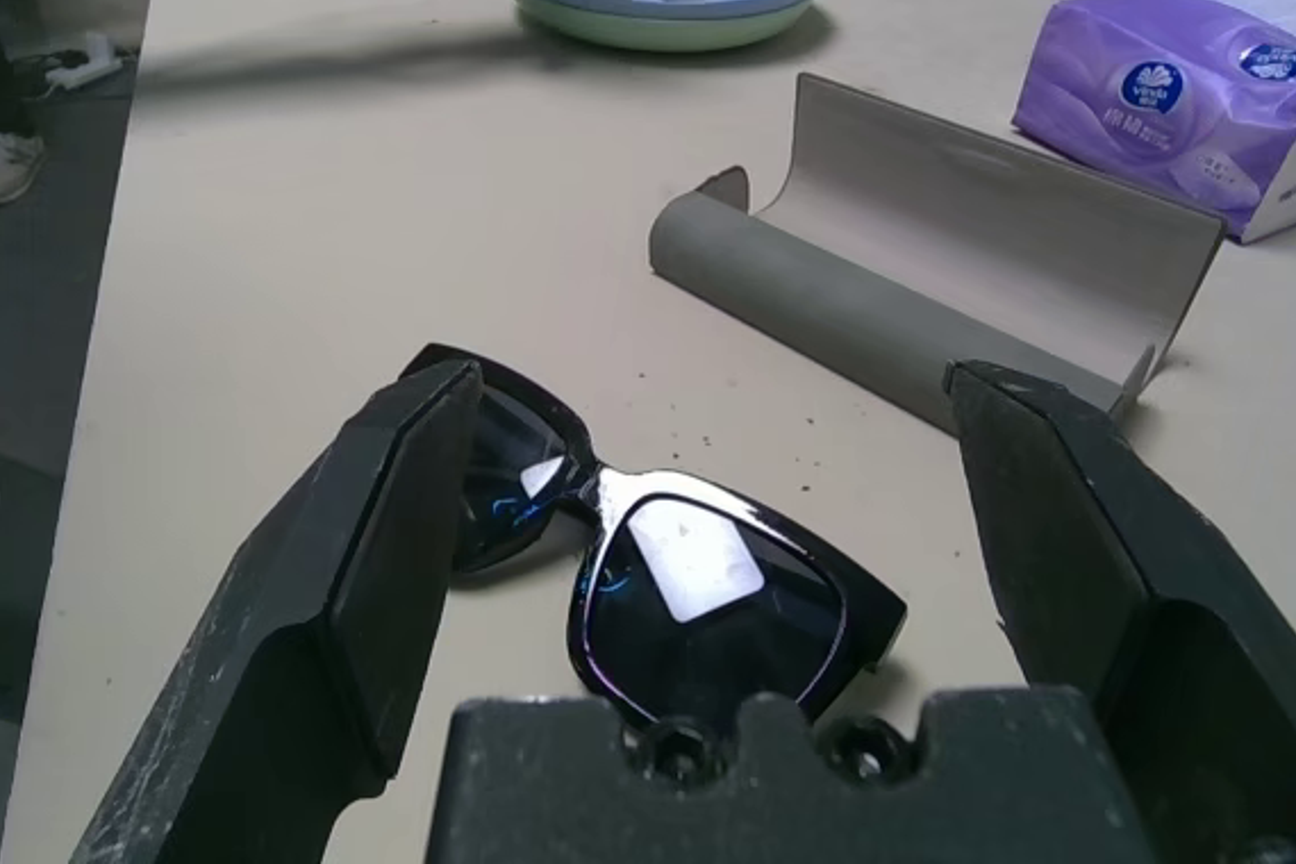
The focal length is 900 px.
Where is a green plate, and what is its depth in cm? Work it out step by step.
Location: (655, 35)
Edge pixels: (527, 17), (789, 25)
Size in pixels = √((789 - 527)² + (25 - 17)²) = 262 px
Real size ≈ 14.4 cm
Depth = focal length × real size / size in pixels = 900 × 14.4 / 262 = 49.5 cm
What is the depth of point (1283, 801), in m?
0.065
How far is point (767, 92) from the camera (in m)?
0.452
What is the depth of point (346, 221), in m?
0.324
